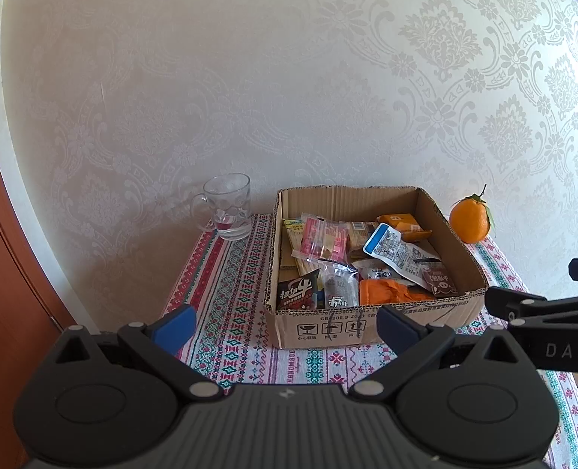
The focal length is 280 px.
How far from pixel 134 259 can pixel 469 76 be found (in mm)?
823

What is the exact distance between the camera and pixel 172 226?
1.840ft

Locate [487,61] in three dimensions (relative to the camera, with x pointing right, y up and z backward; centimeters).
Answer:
(35.9, 31.6, -33.5)

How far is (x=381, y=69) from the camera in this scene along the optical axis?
37.7 centimetres

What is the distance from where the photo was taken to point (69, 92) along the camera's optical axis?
0.39 meters

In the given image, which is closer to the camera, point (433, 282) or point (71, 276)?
point (433, 282)

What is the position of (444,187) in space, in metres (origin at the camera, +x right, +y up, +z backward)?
(0.304, 0.094, -0.484)

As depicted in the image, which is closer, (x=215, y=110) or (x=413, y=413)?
(x=413, y=413)

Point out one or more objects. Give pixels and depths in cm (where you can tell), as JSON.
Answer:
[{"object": "leaf", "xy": [490, 215], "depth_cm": 40.3}, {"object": "open cardboard box", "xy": [368, 324], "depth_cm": 26.3}, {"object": "glass mug", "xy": [226, 206]}, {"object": "pink packet", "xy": [325, 239], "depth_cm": 37.4}, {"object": "tablecloth", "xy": [229, 289], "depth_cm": 37.9}, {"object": "orange wrapper", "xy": [389, 293], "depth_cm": 31.1}]

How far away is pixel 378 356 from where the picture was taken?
10.96 inches

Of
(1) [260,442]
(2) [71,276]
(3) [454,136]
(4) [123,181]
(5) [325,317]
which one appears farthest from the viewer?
(2) [71,276]

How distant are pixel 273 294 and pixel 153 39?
456 millimetres

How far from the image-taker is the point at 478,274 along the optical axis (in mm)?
277

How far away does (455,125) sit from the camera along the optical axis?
415 mm

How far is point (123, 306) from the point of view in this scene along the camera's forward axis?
72.6cm

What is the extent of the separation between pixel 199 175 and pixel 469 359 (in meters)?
0.51

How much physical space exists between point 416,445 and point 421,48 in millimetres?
504

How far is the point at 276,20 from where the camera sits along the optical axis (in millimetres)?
341
